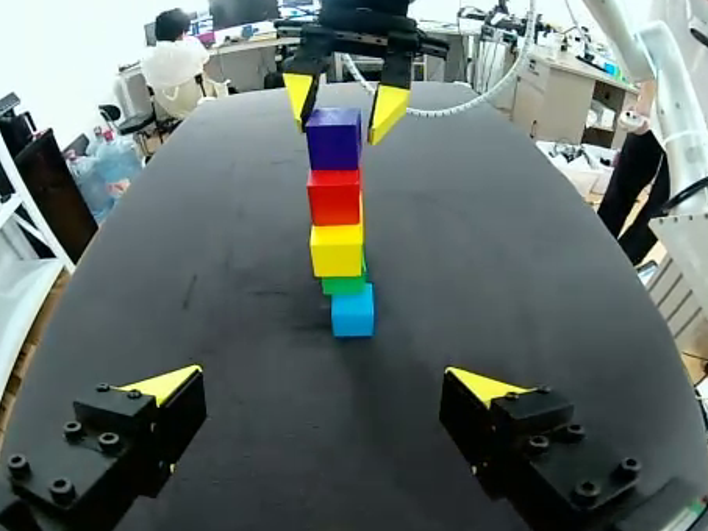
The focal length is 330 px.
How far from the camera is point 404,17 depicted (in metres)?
0.198

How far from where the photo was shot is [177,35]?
1383mm

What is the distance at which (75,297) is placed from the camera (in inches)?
10.58

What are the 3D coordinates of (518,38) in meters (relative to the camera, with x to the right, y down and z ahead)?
(1.124, -1.454, 1.576)

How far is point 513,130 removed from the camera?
1.743 ft

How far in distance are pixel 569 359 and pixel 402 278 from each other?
0.169 metres

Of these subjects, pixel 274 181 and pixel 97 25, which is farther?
pixel 97 25

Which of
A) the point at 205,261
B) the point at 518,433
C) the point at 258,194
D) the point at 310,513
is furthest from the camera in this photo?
the point at 258,194

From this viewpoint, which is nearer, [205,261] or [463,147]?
[205,261]

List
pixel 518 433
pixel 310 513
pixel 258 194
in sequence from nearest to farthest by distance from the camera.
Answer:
pixel 518 433
pixel 310 513
pixel 258 194

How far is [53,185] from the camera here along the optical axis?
1.141 m

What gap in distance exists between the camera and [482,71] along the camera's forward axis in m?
2.164

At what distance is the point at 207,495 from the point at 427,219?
0.327 m

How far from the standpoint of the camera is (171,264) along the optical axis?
12.06 inches

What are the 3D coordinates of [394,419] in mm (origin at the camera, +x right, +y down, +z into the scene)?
(29, 104, 206)

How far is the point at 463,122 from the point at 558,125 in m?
1.667

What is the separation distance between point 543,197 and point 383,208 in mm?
226

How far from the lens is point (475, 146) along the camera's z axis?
1.570 ft

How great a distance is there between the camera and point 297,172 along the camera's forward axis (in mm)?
424

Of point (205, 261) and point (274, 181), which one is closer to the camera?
point (205, 261)

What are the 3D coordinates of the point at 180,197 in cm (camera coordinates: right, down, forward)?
(-23.3, -9.1, 39.4)

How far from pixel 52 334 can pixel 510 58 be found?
256.2 cm

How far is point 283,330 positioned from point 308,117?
0.529ft
